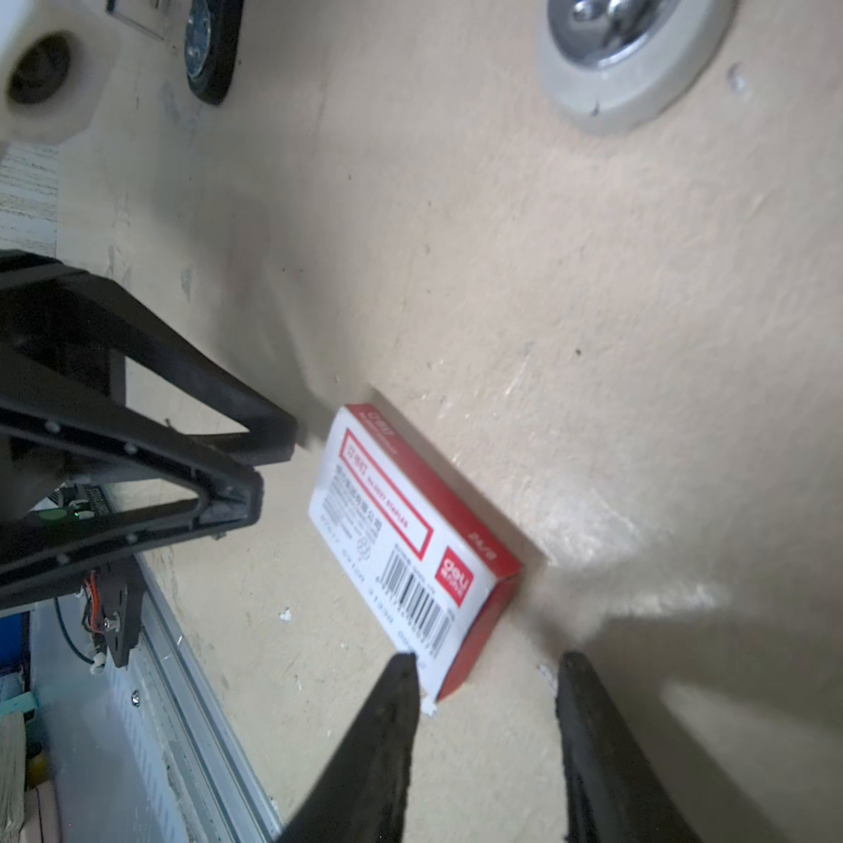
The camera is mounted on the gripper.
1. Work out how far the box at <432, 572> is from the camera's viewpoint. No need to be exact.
116 millimeters
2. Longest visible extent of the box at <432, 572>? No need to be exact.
68 millimeters
